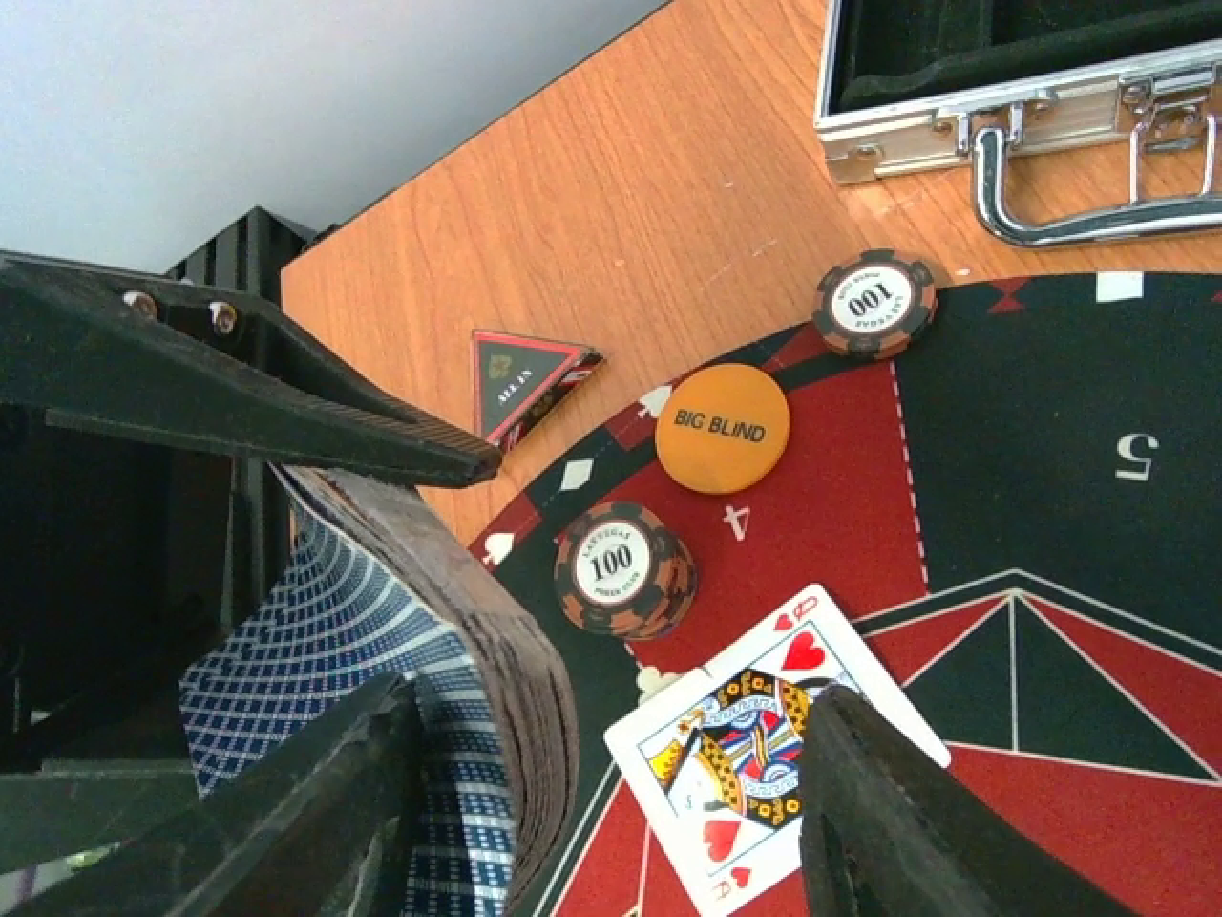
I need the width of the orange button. about 0.048 m
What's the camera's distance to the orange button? about 0.263 m
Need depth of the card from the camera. about 0.228 m
